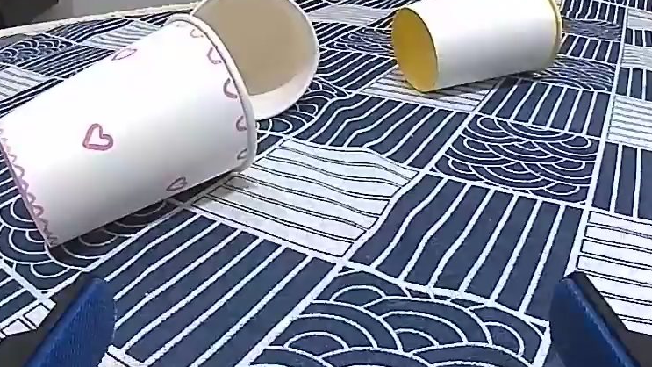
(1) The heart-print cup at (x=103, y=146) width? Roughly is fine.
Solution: 6 cm wide.
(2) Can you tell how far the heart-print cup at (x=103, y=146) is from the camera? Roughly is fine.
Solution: Close to 18 cm.
